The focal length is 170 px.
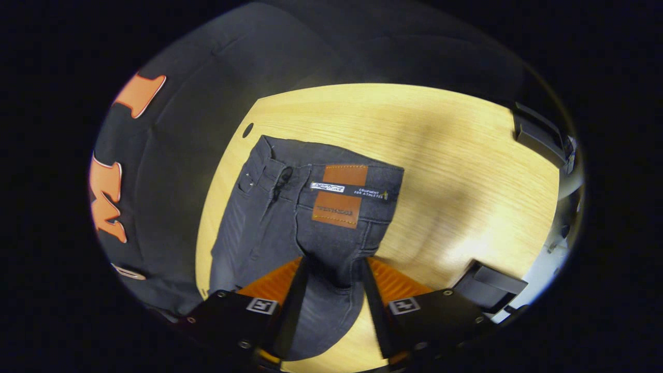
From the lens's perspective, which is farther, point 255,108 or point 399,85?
point 255,108

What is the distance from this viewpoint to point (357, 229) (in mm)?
153

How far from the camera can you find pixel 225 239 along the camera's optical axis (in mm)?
310

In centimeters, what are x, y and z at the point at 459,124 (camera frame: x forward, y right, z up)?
(12.6, 13.7, 8.1)

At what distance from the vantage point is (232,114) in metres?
0.456

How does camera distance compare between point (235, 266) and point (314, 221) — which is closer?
point (314, 221)

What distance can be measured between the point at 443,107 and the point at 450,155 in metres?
0.075

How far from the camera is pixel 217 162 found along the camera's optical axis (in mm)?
491

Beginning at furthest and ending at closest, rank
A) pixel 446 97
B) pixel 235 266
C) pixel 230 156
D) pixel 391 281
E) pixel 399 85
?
1. pixel 230 156
2. pixel 235 266
3. pixel 399 85
4. pixel 446 97
5. pixel 391 281

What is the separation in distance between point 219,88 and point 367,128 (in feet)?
1.808

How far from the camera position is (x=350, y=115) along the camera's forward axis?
21.1cm

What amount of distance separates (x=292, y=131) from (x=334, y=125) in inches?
3.70

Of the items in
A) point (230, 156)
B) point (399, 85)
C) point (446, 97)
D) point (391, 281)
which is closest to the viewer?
point (391, 281)

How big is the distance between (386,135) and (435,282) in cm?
18.0

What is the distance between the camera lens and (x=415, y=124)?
0.156 meters

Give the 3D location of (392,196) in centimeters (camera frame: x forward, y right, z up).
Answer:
(15.0, 5.7, -0.6)

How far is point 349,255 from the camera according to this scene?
15.0 centimetres

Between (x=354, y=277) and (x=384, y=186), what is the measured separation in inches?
4.15

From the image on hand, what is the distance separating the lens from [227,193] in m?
0.371

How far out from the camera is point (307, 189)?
20.2 cm

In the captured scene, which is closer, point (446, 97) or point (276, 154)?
point (446, 97)

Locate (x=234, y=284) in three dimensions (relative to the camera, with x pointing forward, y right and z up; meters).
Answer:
(0.249, -0.206, -0.224)

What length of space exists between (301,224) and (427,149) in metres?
0.168
